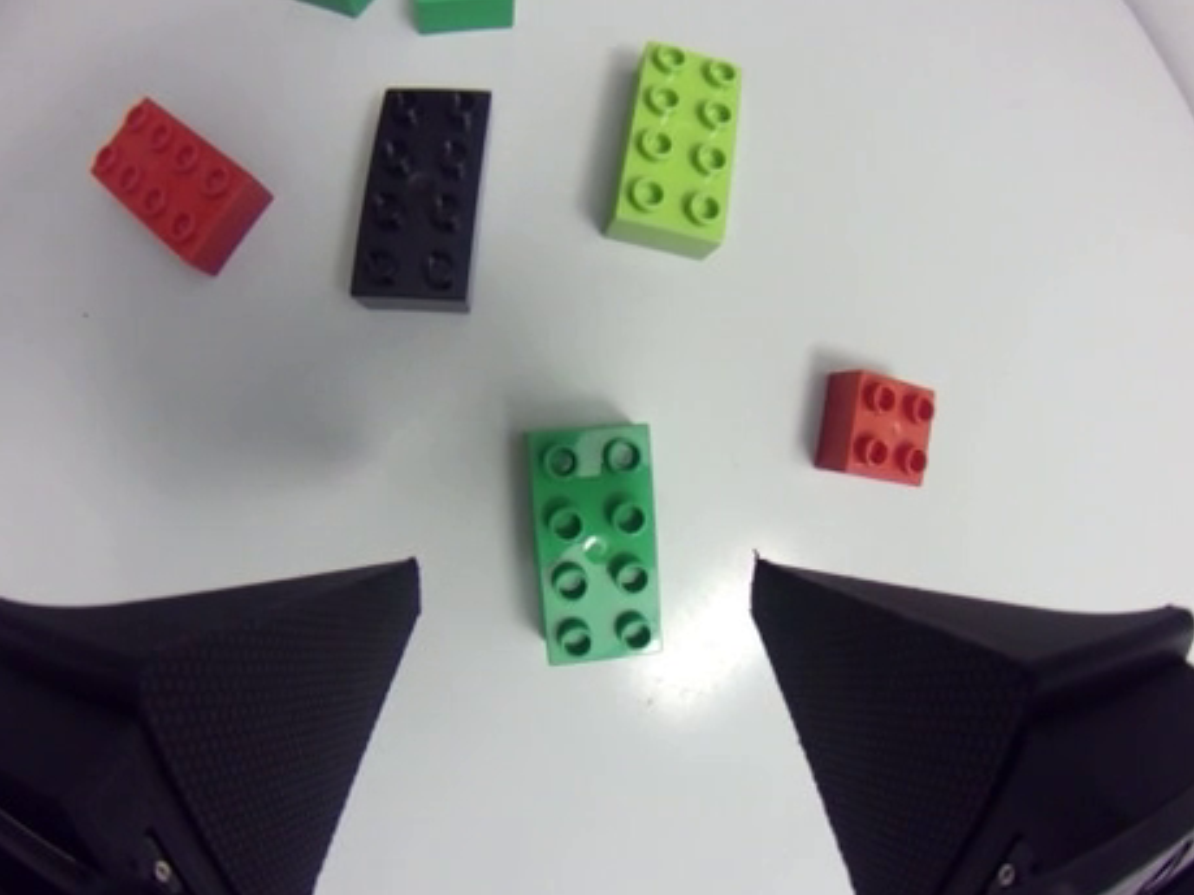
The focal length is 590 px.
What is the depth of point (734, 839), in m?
0.18
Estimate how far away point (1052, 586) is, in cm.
20.0
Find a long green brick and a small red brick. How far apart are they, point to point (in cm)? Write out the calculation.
Long green brick: at (597, 537), depth ≈ 15.1 cm
Small red brick: at (877, 425), depth ≈ 16.4 cm
Difference in the image plane ≈ 8.9 cm
Depth difference = 16.4 - 15.1 = 1.3 cm
Straight-line distance = √(difference in the image plane² + depth difference²) = √(8.9² + 1.3²) = 9.0 cm
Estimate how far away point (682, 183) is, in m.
0.15
